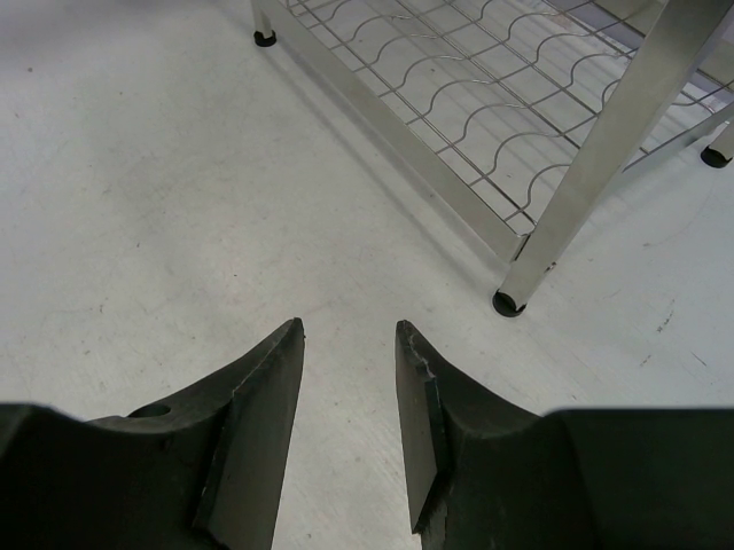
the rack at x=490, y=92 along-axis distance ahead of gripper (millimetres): 343
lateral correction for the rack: right
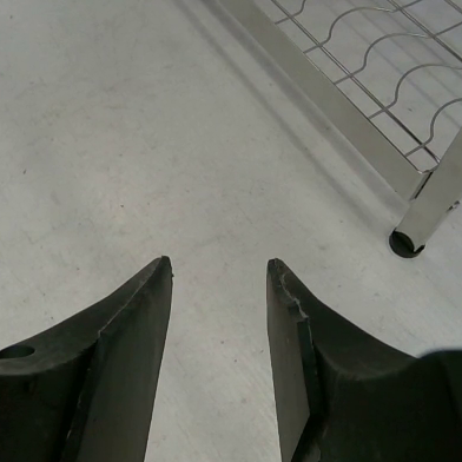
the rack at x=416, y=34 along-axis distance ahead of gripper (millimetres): 316
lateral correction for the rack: right
